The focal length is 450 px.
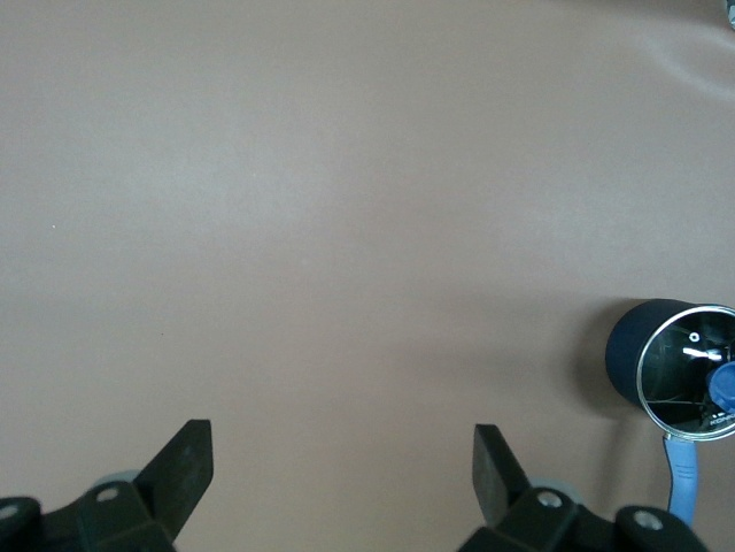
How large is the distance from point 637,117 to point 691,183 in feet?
0.39

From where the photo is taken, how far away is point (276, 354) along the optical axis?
0.63m

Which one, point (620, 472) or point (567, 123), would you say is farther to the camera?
point (620, 472)

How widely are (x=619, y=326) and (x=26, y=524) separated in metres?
0.67

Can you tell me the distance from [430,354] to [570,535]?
1.762 feet

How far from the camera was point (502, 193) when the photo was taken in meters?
0.61

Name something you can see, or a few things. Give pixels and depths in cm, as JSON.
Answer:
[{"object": "pot", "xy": [672, 368], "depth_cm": 60.2}]

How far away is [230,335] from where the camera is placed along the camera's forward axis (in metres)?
0.62

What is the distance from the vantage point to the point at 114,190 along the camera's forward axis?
60.2 centimetres

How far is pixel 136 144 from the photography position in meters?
0.60

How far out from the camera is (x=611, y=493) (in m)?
0.65

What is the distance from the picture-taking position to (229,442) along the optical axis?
2.093 feet

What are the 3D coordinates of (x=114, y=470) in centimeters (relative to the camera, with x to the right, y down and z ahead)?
(-37.3, 27.5, 64.0)

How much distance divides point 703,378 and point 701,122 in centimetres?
34.7

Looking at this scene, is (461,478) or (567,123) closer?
(567,123)

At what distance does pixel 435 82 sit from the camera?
0.59m

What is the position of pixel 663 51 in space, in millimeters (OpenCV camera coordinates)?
(393, -309, 593)
